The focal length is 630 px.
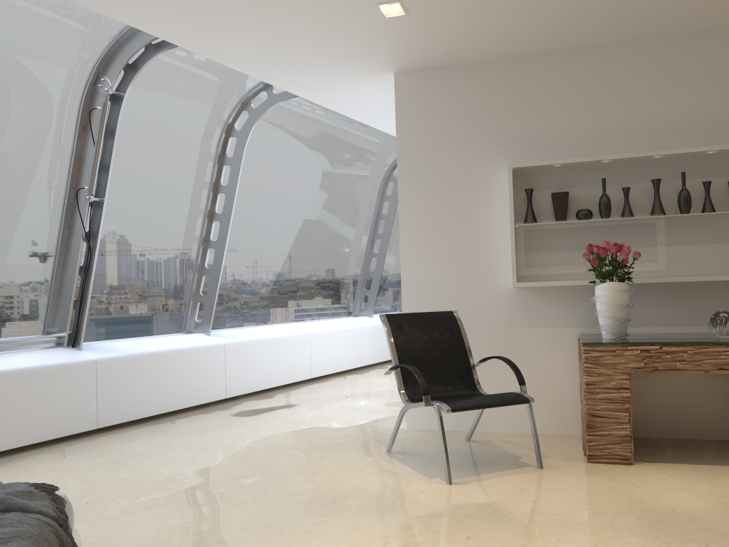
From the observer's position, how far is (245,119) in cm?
666

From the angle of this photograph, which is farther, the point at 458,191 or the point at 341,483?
the point at 458,191

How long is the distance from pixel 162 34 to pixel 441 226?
246 centimetres

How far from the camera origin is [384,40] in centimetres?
449

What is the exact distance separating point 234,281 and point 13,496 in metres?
5.28

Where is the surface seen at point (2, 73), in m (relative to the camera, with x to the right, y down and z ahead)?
(-2.63, -1.45, 4.58)

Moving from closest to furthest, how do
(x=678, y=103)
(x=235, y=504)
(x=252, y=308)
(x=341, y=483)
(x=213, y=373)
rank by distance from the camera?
(x=235, y=504), (x=341, y=483), (x=678, y=103), (x=213, y=373), (x=252, y=308)

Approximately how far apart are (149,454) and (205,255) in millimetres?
2648

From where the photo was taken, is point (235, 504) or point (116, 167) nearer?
point (235, 504)

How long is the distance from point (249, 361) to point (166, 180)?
213 cm

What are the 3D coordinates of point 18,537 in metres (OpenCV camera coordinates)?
(-0.98, 0.75, 1.79)

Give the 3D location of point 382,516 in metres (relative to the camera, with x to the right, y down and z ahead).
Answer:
(0.09, 1.21, 3.15)

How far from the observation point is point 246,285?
7483 mm

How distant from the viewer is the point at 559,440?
4.55 meters

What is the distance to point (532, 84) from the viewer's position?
15.9ft

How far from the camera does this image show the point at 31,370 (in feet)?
15.7

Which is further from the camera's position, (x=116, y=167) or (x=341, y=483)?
(x=116, y=167)

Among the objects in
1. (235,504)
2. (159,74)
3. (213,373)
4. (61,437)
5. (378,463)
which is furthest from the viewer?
(213,373)

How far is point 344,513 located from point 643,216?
2896 mm

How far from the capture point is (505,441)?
458cm

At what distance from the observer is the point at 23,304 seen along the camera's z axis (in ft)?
17.0

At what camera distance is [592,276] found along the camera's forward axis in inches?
178

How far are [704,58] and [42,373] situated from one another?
17.8 ft
